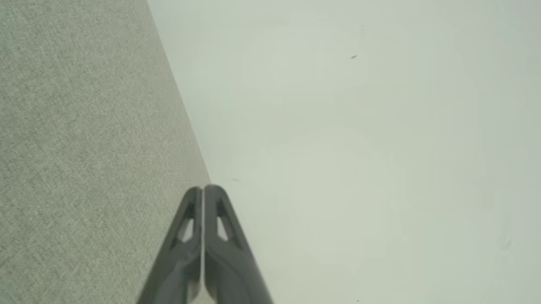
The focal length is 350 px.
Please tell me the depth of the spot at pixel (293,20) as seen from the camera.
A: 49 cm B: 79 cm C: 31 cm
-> A: 49 cm
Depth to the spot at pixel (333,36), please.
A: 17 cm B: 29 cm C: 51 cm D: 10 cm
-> C: 51 cm
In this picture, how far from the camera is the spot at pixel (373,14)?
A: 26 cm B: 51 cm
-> B: 51 cm
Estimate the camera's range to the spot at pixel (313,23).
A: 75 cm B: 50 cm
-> B: 50 cm
